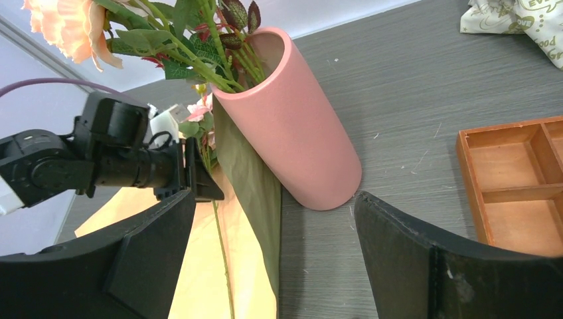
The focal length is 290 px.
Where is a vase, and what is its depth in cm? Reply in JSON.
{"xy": [282, 113], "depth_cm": 27.0}
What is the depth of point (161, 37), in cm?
18.8
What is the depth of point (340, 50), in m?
0.610
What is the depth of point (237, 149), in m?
0.338
